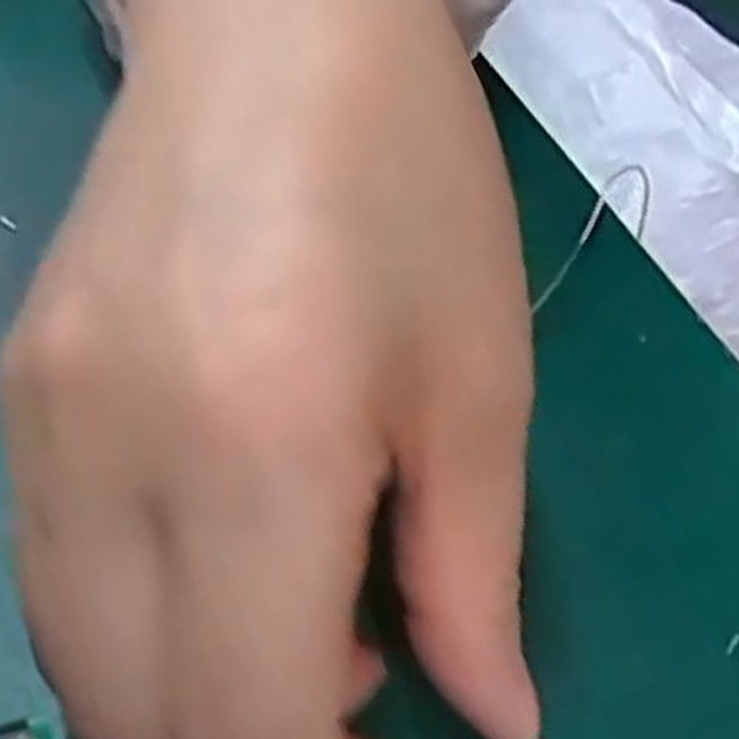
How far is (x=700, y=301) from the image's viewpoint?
0.66m

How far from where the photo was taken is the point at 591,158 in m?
0.72

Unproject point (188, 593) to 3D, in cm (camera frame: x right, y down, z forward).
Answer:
(-2.2, 2.7, 13.2)

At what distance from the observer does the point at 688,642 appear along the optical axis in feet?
0.66

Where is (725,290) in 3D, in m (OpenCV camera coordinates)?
(0.198, -0.043, 0.660)

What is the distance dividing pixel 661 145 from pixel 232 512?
587 mm

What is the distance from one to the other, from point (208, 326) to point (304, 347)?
0.45 inches

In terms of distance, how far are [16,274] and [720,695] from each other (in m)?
0.17

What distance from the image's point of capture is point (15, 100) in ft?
0.98

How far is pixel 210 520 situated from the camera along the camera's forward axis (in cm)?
12.9

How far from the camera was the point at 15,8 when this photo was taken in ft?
1.08

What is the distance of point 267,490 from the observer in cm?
12.6

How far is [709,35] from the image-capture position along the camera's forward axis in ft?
2.78

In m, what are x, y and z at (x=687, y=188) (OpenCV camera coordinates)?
(0.176, -0.100, 0.659)

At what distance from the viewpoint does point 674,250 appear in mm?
665
